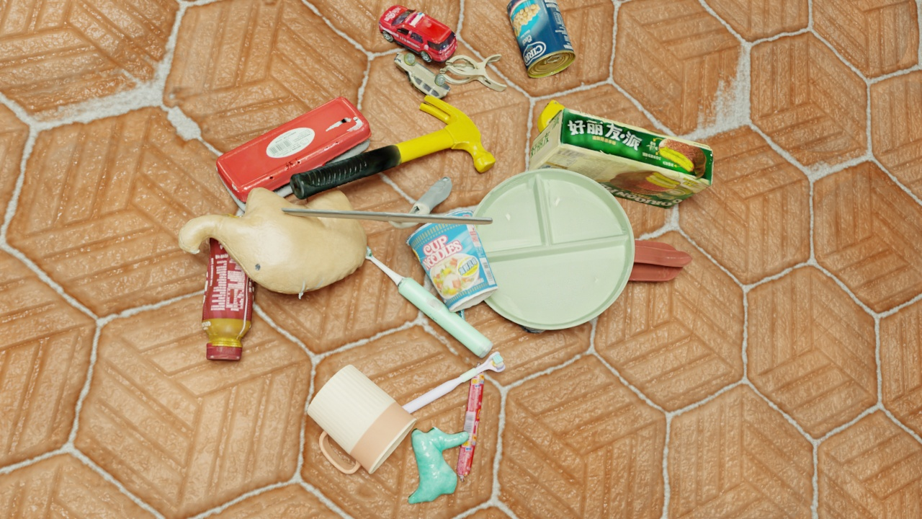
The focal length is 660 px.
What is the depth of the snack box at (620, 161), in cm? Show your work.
Opposite edges: (537, 136), (710, 185)
Real span ≈ 26.1 cm
Span in pixels = √((710 − 537)² + (185 − 136)²) = 180 px
Depth = focal length × real span ÷ span in pixels = 660 × 26.1 ÷ 180 = 95.7 cm
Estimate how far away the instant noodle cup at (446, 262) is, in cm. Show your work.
Opposite edges: (425, 223), (476, 304)
Real span ≈ 12.4 cm
Span in pixels = √((476 − 425)² + (304 − 223)²) = 96 px
Depth = focal length × real span ÷ span in pixels = 660 × 12.4 ÷ 96 = 85.2 cm
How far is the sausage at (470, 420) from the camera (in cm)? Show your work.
Opposite edges: (479, 373), (462, 480)
Real span ≈ 14.2 cm
Span in pixels = √((479 − 462)² + (480 − 373)²) = 108 px
Depth = focal length × real span ÷ span in pixels = 660 × 14.2 ÷ 108 = 86.8 cm
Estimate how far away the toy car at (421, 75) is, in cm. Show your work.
Opposite edges: (394, 57), (446, 94)
Real span ≈ 9.1 cm
Span in pixels = √((446 − 394)² + (94 − 57)²) = 64 px
Depth = focal length × real span ÷ span in pixels = 660 × 9.1 ÷ 64 = 93.8 cm
